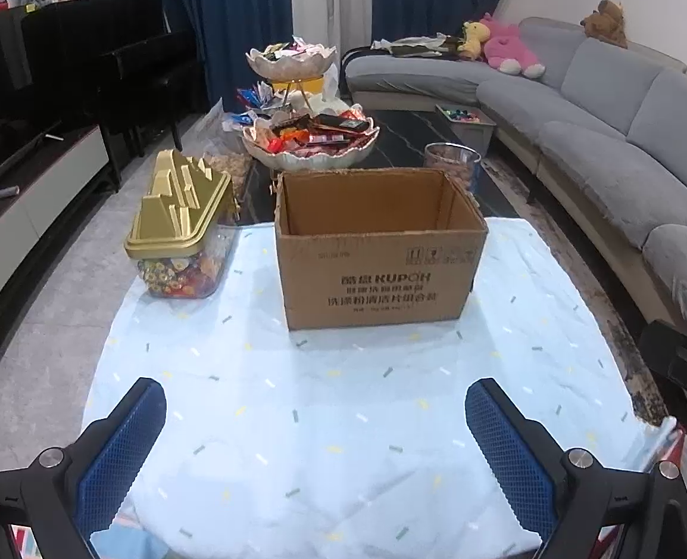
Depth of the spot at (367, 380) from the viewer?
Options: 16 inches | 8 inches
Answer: 16 inches
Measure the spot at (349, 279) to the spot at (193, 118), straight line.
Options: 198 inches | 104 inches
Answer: 104 inches
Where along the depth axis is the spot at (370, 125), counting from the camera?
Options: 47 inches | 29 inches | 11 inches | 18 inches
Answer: 29 inches
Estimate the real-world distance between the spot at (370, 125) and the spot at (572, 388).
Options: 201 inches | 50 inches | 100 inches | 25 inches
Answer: 25 inches
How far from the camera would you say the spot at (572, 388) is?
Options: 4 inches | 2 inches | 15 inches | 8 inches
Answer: 15 inches
